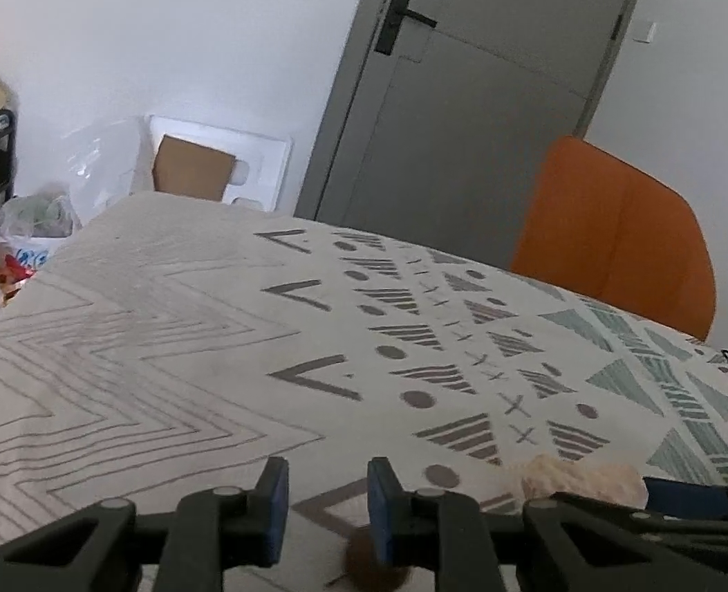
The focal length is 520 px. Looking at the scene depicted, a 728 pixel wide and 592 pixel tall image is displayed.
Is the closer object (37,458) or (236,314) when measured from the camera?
(37,458)

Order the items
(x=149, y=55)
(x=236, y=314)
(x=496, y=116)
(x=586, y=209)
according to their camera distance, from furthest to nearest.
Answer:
(x=496, y=116) → (x=149, y=55) → (x=586, y=209) → (x=236, y=314)

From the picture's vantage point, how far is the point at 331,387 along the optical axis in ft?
0.818

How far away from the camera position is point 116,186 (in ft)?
4.246

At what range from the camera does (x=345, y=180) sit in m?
1.624

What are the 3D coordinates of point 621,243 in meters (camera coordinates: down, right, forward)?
(-0.099, 0.441, 0.804)

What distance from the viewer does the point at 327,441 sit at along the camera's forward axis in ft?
0.705

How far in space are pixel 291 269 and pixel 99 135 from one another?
1242 mm

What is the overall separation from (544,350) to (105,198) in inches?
50.85

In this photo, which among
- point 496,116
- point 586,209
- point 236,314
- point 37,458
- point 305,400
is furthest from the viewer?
point 496,116

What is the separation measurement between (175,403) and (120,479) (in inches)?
1.93

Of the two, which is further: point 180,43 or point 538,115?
point 538,115

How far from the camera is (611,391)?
0.347 metres

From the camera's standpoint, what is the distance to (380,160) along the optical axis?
1.611 m

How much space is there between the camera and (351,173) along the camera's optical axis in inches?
63.55

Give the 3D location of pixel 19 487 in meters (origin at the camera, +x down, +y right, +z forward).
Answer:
(0.064, -0.119, 0.140)

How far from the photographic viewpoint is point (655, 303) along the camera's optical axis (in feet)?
2.664

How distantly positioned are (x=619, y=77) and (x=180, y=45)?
141.6cm

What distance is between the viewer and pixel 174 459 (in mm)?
178

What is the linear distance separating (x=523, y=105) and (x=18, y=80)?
1.640 meters

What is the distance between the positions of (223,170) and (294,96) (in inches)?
12.28

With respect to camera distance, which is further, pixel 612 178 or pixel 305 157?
pixel 305 157

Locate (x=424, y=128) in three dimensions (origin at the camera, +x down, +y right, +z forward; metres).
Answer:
(-0.535, 0.197, 1.582)
